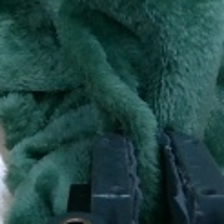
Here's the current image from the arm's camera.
Going straight from the cloth near (x=108, y=57) to the point at (x=19, y=206) covers 4.8 centimetres.
Comparing the point at (x=22, y=97) with the point at (x=19, y=206), the nearer to the camera is the point at (x=19, y=206).
Relative to the camera, the cloth near (x=108, y=57) sits at a depth of 11.1 centimetres.
In this image, the depth of the point at (x=139, y=64) is roughly 10.8 centimetres.
